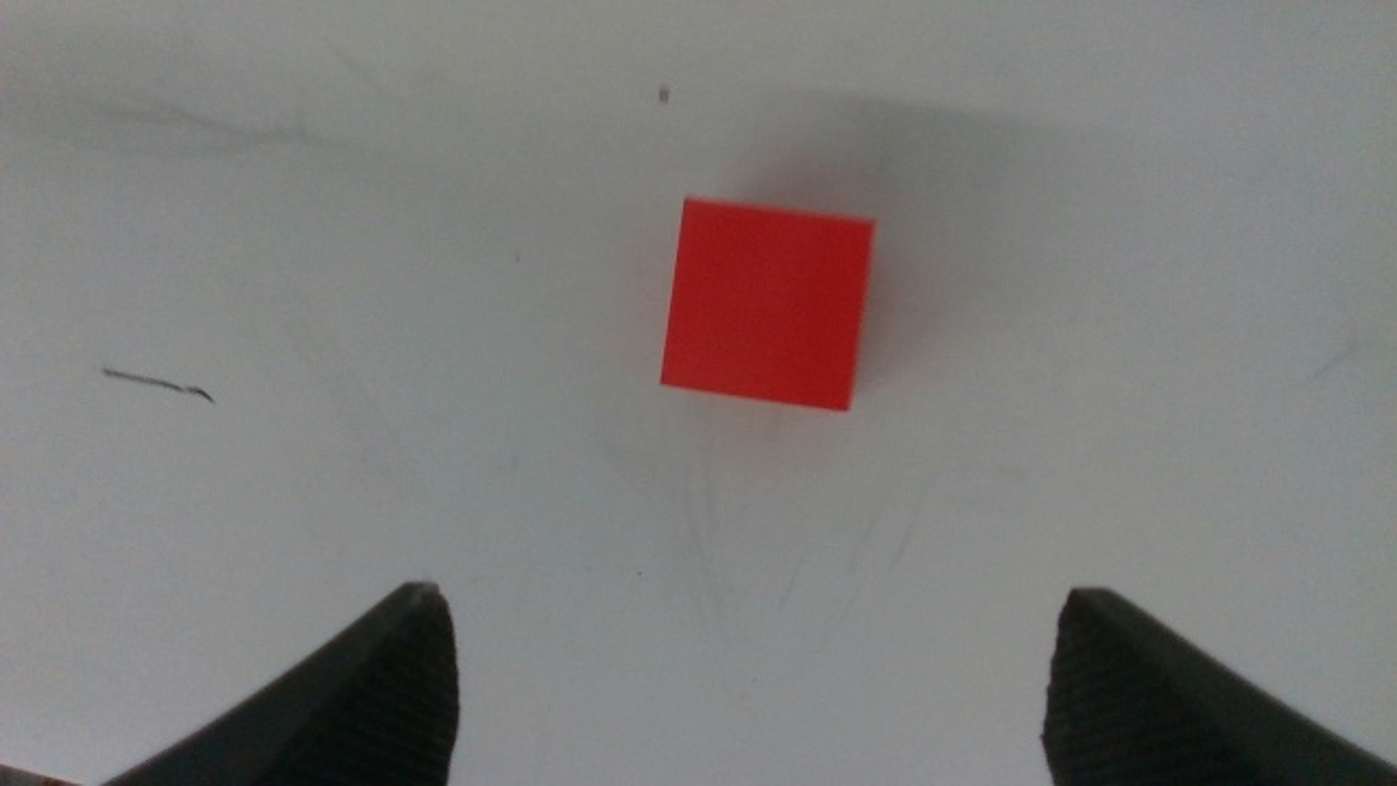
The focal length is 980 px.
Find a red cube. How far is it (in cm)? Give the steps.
Position in the image: (769, 302)
Edges: (755, 401), (779, 208)
Span in pixels = √((779 − 755)² + (401 − 208)²) = 194 px
Physical span ≈ 4.9 cm
Distance = focal length × physical span ÷ span in pixels = 980 × 4.9 ÷ 194 = 24.8 cm
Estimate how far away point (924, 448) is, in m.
0.295
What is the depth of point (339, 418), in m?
0.313
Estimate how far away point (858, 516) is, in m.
0.298
